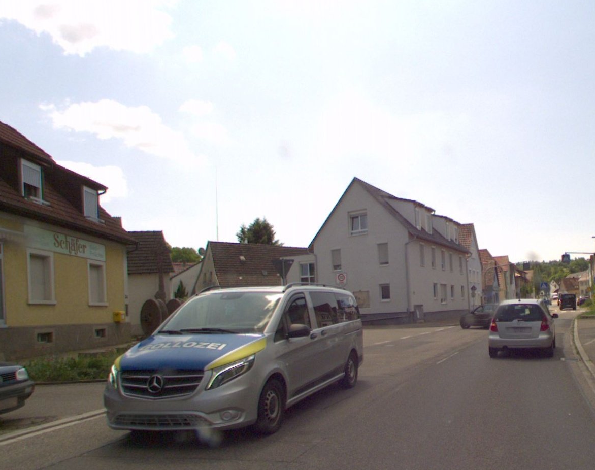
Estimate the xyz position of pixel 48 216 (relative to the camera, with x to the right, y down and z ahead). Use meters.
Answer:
(-7.90, -0.44, 19.55)

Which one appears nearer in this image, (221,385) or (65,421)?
(221,385)

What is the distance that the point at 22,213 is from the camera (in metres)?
18.7

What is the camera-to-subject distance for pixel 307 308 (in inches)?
323

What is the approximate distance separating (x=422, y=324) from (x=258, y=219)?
5123 centimetres

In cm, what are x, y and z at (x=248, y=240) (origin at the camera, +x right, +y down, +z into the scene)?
(-631, 108, 7798)

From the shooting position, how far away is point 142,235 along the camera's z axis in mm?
37077

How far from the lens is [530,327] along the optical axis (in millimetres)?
11567

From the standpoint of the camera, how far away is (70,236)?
21586mm

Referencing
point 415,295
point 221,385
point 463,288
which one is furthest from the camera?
point 463,288

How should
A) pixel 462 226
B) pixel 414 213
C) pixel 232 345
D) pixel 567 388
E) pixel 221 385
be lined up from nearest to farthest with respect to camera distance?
pixel 221 385 < pixel 232 345 < pixel 567 388 < pixel 414 213 < pixel 462 226

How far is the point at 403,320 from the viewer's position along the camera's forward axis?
1385 inches

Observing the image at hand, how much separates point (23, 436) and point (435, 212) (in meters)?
37.3

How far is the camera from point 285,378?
6504 millimetres

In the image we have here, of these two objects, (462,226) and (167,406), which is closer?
(167,406)

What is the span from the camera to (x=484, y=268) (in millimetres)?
63019

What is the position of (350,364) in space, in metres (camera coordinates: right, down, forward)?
(0.99, 2.33, 8.87)

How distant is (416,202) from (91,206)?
22364 millimetres

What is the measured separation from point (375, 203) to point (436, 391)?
3052 centimetres

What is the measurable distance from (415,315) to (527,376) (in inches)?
1042

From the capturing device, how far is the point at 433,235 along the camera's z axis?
40.6m

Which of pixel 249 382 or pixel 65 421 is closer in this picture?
pixel 249 382

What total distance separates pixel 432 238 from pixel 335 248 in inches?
310
